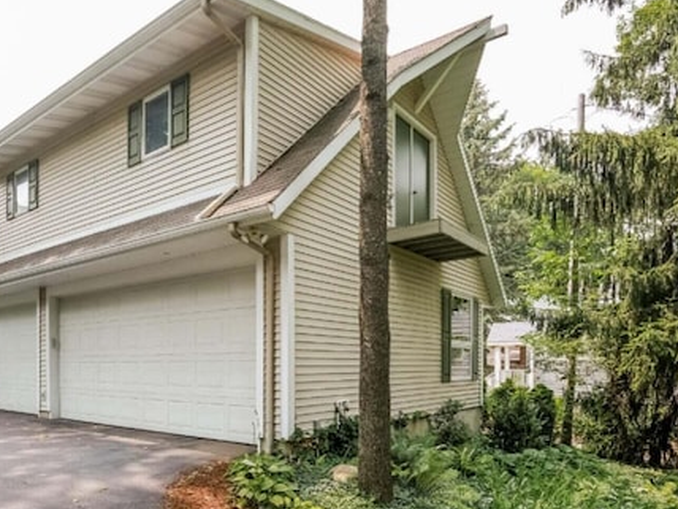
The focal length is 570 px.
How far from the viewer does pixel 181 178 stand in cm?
780

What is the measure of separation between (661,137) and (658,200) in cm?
95

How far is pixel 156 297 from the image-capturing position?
8.16 metres

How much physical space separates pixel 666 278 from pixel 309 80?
6.58 m

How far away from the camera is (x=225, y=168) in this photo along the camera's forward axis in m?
7.23

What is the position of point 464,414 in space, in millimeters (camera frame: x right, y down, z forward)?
(2402, 3094, 11206)

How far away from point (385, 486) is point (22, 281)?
7.47m

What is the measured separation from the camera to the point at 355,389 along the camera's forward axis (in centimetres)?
758

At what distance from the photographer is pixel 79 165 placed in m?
9.64

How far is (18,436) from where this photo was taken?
774cm

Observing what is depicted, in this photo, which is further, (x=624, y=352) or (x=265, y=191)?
(x=624, y=352)

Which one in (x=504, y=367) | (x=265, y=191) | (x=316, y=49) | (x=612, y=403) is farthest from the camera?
(x=504, y=367)

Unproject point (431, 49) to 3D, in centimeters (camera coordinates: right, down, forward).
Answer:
(141, -317, 895)

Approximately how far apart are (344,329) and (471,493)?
2.90m

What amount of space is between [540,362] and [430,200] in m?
9.34

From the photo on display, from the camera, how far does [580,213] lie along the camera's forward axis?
9.56 meters

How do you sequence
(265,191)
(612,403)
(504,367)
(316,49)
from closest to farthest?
(265,191) → (316,49) → (612,403) → (504,367)

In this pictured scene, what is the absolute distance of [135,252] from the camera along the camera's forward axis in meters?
7.20

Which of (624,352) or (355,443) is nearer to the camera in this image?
(355,443)

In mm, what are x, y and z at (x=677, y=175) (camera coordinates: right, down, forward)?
(4938, -1168, 8829)

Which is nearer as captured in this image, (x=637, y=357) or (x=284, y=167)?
(x=284, y=167)

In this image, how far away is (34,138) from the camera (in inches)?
400

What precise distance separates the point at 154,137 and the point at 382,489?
608cm
